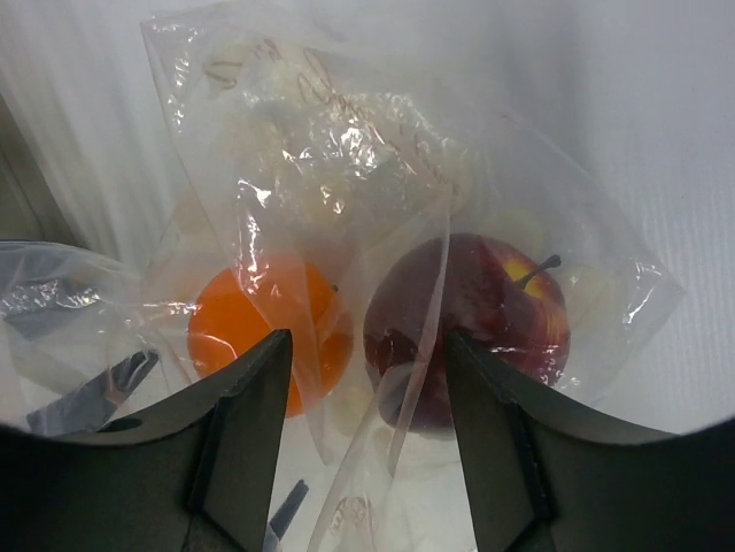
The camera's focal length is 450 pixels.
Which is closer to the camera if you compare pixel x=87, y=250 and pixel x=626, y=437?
Pixel x=626, y=437.
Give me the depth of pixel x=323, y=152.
Roughly 224 millimeters.
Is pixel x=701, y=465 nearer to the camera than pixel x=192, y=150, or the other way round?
Pixel x=701, y=465.
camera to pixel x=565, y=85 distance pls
Roughly 191 millimeters.
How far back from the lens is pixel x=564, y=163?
Roughly 197 millimeters.
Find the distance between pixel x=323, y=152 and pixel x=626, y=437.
Roughly 193 millimeters.
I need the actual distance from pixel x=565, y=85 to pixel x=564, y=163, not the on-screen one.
Roughly 33 millimeters.
